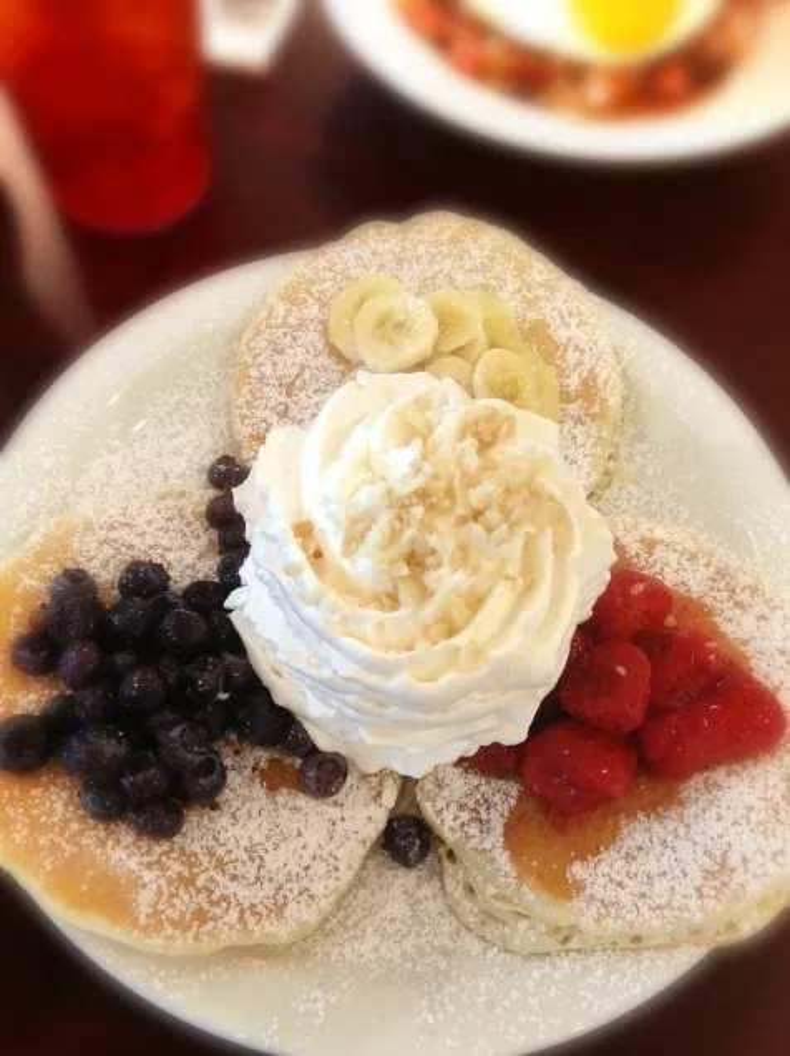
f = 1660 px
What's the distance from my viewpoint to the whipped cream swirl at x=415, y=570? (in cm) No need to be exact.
Close to 44 cm.
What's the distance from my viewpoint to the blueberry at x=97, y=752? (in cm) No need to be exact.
Close to 45 cm.
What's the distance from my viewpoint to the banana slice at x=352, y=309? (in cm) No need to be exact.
Close to 54 cm.
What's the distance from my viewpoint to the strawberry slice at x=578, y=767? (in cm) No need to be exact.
Close to 45 cm.
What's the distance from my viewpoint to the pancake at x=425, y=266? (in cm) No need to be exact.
Close to 55 cm.
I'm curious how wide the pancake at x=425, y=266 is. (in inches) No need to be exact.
5 in, roughly.
